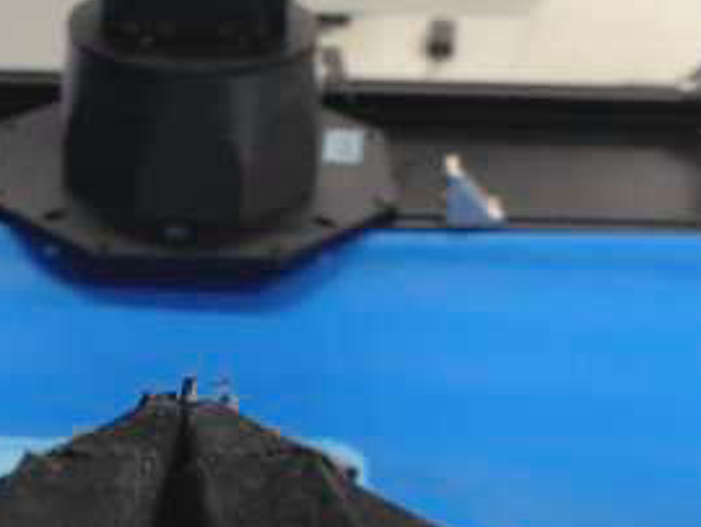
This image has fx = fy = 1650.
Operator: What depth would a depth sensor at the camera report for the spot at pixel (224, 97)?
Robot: Estimated at 73.3 centimeters.
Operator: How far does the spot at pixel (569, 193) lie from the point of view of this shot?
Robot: The depth is 85.1 centimeters.
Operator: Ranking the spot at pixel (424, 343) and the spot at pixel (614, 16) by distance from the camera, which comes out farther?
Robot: The spot at pixel (614, 16) is the farther one.
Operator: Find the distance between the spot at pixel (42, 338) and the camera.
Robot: The spot at pixel (42, 338) sits about 69.8 centimeters away.
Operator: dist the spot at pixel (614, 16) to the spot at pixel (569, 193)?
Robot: I'd say 211.2 centimeters.
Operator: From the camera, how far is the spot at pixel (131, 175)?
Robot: Around 75.1 centimeters.
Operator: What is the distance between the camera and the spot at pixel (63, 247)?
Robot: I'd say 75.3 centimeters.
